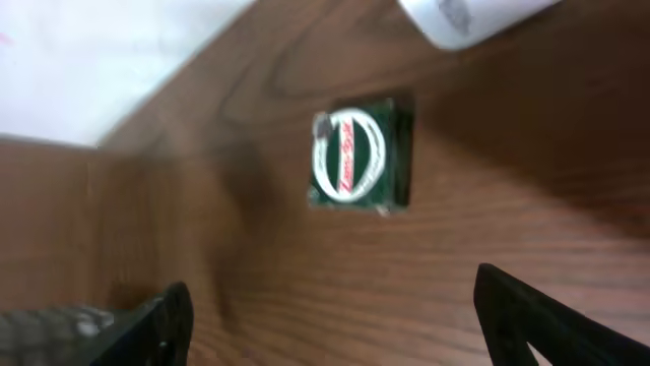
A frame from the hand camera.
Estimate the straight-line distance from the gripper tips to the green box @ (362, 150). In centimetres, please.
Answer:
11.7 centimetres
